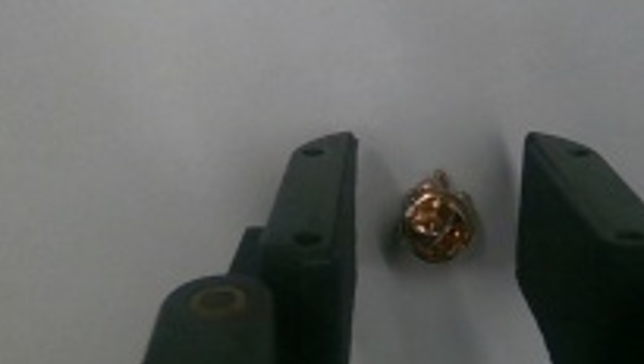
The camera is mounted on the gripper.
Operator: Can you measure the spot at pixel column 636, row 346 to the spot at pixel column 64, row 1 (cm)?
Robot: 9.5 cm
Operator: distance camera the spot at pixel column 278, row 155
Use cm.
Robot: 11.1 cm
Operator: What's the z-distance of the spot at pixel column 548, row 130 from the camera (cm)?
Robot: 11.0 cm
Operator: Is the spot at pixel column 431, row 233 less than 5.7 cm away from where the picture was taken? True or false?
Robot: False
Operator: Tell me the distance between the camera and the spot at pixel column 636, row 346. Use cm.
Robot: 6.9 cm
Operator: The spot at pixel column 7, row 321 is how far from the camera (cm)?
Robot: 11.5 cm
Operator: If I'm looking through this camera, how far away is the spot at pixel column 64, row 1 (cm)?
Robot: 10.9 cm
